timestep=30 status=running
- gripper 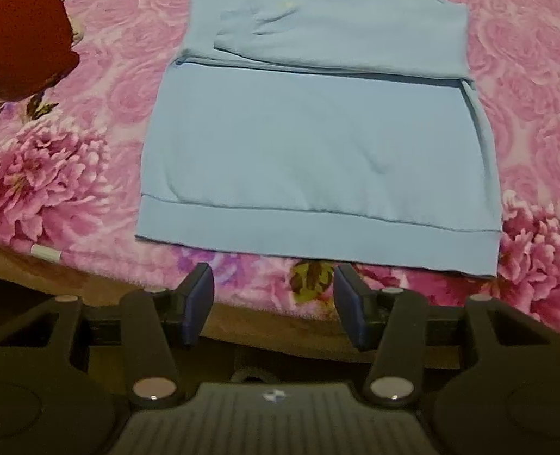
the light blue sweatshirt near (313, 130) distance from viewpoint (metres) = 0.498
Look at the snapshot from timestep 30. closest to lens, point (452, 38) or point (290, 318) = point (290, 318)
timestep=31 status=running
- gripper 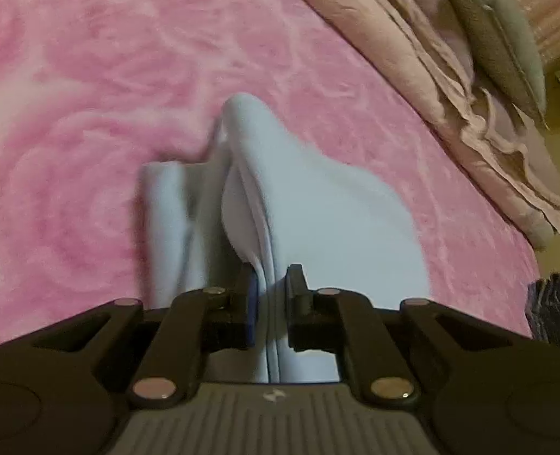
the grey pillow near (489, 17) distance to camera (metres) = 0.568
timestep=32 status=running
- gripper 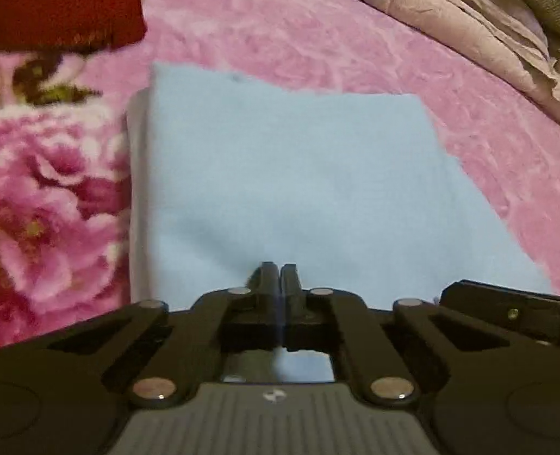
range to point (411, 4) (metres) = 0.606
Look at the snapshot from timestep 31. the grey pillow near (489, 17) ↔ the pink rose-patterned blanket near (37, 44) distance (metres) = 0.691
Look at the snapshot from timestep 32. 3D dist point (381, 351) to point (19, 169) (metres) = 0.191
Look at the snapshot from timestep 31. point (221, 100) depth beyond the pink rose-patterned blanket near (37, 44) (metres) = 0.108
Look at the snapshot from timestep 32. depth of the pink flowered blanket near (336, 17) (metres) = 0.538
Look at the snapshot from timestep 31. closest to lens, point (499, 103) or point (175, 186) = point (175, 186)
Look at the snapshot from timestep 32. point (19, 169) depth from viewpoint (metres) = 0.175
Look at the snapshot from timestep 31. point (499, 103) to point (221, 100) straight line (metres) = 0.714
